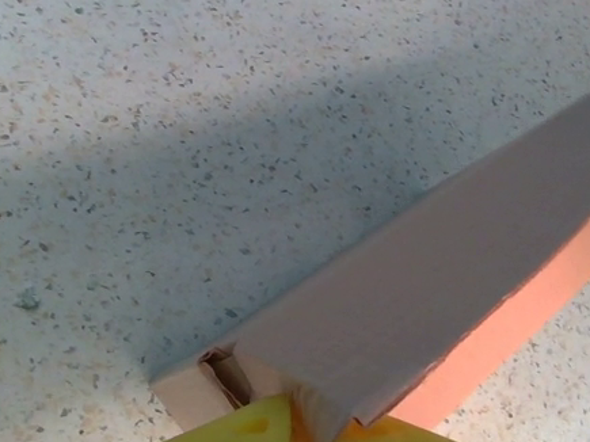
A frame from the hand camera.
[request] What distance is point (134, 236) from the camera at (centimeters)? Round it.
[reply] 21 cm
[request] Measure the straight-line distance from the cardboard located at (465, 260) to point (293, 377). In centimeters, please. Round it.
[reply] 5 cm
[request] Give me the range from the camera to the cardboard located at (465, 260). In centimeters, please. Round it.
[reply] 11 cm
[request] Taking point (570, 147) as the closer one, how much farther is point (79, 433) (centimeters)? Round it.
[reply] 3 cm
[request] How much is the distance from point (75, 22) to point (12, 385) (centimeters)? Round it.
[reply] 15 cm
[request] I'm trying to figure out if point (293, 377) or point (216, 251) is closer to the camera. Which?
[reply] point (293, 377)
